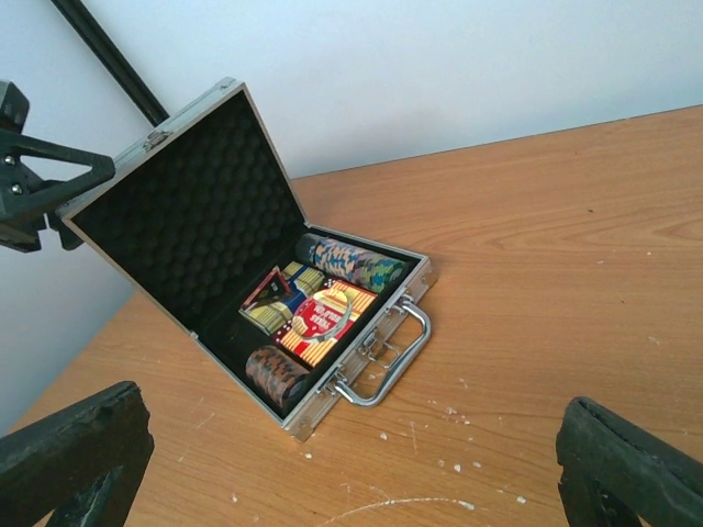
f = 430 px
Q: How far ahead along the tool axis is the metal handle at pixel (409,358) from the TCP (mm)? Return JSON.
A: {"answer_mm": 221}
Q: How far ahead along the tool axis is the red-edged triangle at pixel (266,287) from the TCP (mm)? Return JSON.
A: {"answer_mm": 363}
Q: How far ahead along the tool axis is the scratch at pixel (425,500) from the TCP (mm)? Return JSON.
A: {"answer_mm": 112}
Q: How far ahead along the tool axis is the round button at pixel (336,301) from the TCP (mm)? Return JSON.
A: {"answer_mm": 294}
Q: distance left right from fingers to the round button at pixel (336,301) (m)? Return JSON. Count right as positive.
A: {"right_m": -0.020}
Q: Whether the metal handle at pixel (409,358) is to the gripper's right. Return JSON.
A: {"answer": true}
